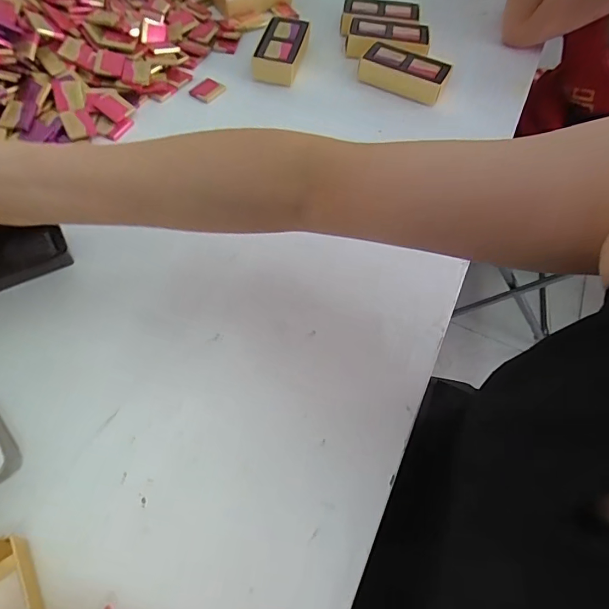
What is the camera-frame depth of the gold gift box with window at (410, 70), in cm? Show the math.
Edges: (359, 59), (443, 86)
Physical size across the view ~ 12.4 cm
Apparent size = sqrt((443 - 359)**2 + (86 - 59)**2) = 88 px
Focal length ~ 420 px
Depth = focal length * physical size / apparent size = 420 * 12.4 / 88 = 59.2 cm
